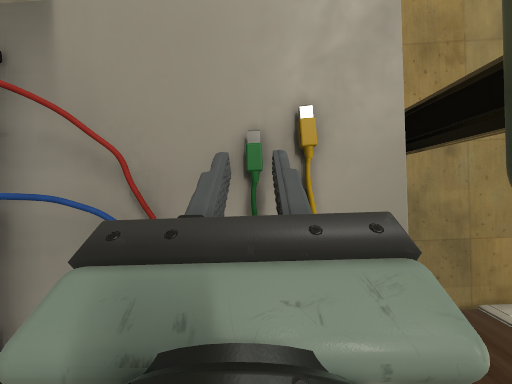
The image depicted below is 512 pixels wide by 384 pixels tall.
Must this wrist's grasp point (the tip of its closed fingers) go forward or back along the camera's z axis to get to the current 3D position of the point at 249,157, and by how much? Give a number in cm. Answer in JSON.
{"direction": "forward", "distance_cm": 2.7}

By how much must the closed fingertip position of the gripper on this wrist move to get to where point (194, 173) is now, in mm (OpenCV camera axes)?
(-57, 5, 41)

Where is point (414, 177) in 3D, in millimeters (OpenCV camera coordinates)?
(812, -74, 1063)

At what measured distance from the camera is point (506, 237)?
1.058m

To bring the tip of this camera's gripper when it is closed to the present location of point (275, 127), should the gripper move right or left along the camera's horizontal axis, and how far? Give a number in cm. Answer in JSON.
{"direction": "right", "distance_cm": 2.3}

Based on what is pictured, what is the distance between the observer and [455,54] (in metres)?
1.047

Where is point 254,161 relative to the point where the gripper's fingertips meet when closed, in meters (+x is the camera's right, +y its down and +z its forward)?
(0.002, -0.005, 0.027)

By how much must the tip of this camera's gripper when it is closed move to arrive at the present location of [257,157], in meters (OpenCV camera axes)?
(0.005, -0.008, 0.026)

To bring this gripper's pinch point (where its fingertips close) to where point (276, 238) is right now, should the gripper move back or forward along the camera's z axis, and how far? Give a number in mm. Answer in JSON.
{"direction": "back", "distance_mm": 93}

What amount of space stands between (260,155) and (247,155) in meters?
0.012

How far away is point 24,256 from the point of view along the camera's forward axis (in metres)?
0.209

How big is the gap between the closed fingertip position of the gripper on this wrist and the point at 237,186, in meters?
0.046

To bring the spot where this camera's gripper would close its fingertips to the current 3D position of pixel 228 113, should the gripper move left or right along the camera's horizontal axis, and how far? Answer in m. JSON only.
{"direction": "left", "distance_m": 0.023}

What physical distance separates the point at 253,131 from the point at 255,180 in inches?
1.77

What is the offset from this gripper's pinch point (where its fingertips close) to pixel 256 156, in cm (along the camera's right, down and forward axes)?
(0.4, -0.9, 2.6)

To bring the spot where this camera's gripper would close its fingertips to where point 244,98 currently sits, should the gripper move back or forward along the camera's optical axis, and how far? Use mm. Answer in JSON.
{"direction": "forward", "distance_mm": 39}

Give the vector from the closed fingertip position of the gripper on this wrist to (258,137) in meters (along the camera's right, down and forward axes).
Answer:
(0.006, -0.027, 0.029)

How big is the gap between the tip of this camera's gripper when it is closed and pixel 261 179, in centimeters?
4.2

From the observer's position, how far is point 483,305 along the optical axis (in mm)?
1062

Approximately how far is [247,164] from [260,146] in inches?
0.79
